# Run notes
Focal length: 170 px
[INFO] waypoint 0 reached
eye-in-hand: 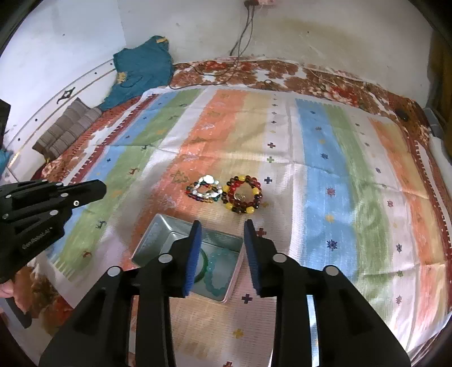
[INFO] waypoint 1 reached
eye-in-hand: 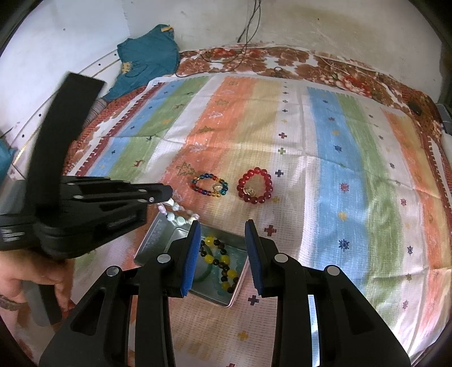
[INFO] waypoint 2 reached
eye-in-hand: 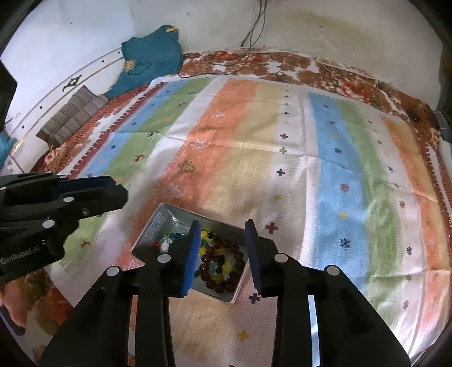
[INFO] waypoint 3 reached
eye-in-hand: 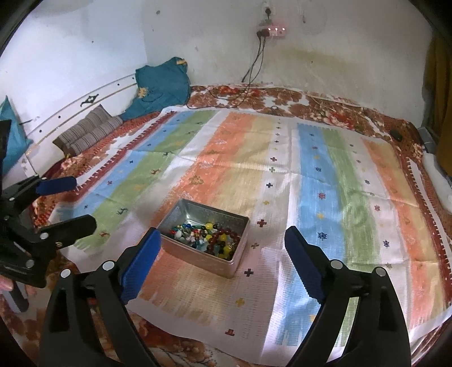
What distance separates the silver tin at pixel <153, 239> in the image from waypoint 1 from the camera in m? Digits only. 0.231
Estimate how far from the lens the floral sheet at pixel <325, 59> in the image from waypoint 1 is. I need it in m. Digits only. 0.577
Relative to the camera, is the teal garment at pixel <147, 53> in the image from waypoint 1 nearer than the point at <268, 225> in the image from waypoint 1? No.
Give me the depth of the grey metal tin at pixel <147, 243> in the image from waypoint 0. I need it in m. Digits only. 0.233
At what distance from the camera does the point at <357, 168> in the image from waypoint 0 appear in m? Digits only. 0.351
